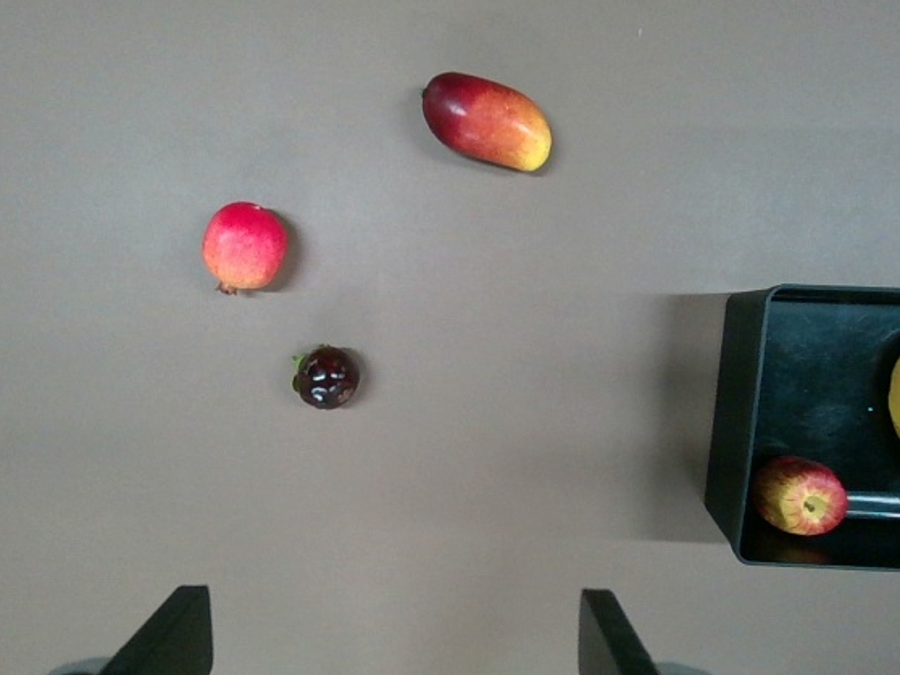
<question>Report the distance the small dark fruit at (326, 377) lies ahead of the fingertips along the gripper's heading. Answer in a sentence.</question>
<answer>For the fingertips to be even with the small dark fruit at (326, 377), the arm must advance 0.426m.</answer>
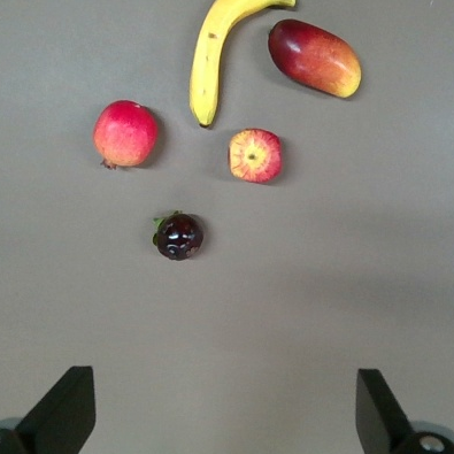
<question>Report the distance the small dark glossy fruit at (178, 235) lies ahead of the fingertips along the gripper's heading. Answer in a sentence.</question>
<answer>For the fingertips to be even with the small dark glossy fruit at (178, 235), the arm must advance 0.397m.</answer>
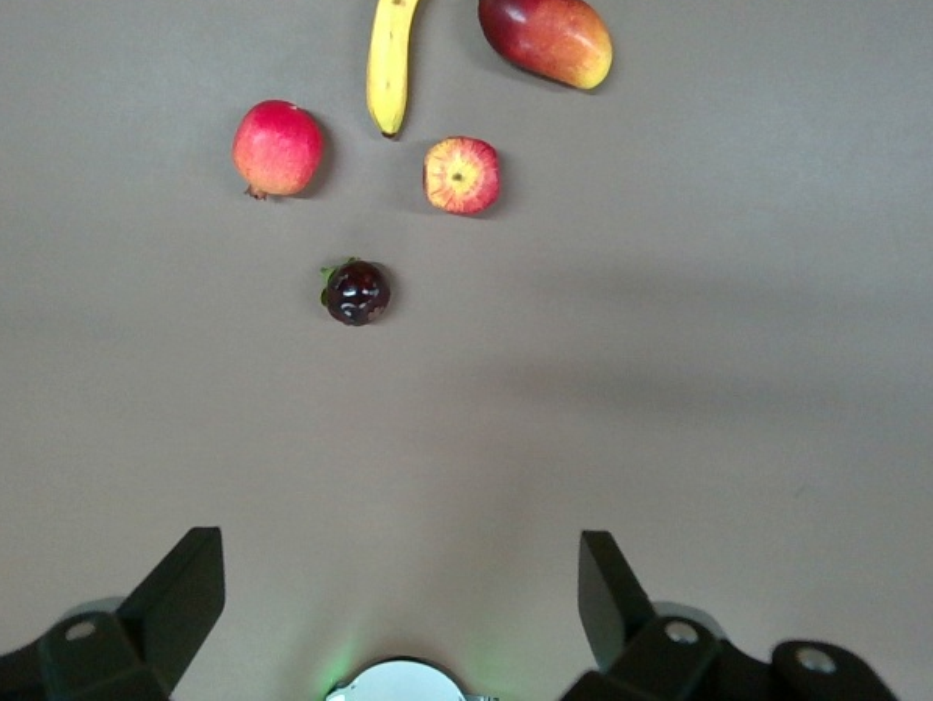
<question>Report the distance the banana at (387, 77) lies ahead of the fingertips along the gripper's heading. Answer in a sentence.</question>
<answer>For the fingertips to be even with the banana at (387, 77), the arm must advance 0.372m.</answer>
